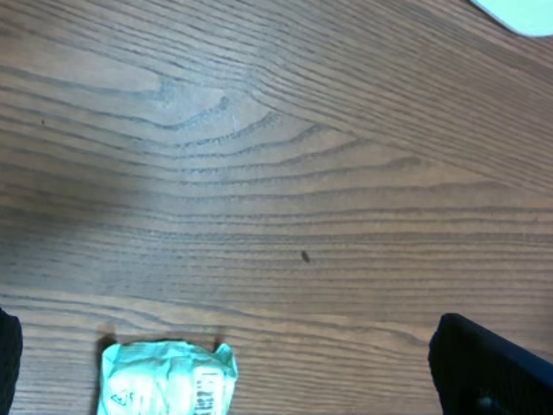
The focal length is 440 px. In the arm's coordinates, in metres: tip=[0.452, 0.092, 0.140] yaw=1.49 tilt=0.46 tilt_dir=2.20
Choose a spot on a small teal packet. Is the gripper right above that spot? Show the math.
Small teal packet: at (166, 380)
Spot straight below the gripper: (121, 199)
Gap right in the picture ≈ 0.019 m
Gap up in the picture ≈ -0.099 m
Picture right, in the arm's axes = (cos(yaw), sin(yaw)) = (cos(1.49), sin(1.49)) = (0.081, 0.997)
Picture up, in the arm's axes = (-sin(yaw), cos(yaw)) = (-0.997, 0.081)
Move = gap right × picture right + gap up × picture up = 0.019 × (0.081, 0.997) + (-0.099) × (-0.997, 0.081) = (0.100, 0.011) m
New position = tip + move = (0.452, 0.092) + (0.100, 0.011) = (0.552, 0.103) m
Length of the move = √(0.100² + 0.011²) = 0.101 m
Lined up (within 0.02 m)? 0.101 ≥ 0.02, so no
